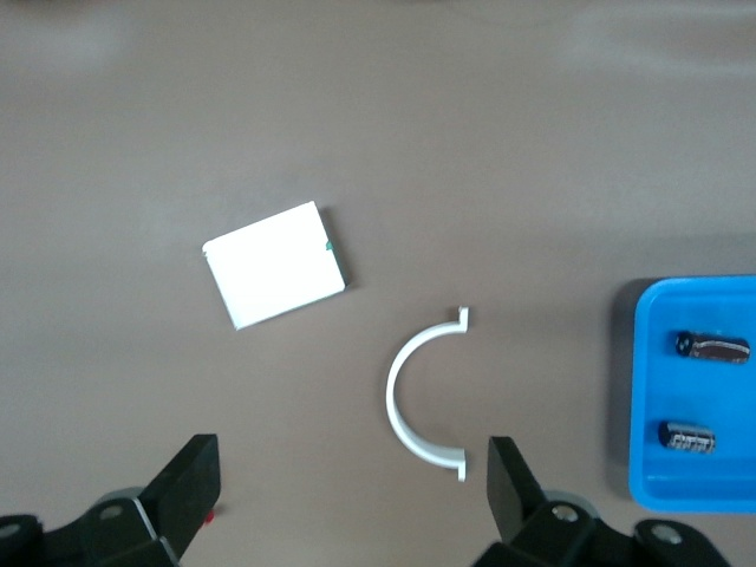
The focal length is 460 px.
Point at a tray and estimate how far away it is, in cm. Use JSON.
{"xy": [708, 396], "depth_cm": 51.7}
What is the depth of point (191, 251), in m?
0.54
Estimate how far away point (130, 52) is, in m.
0.51
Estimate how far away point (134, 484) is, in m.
0.58
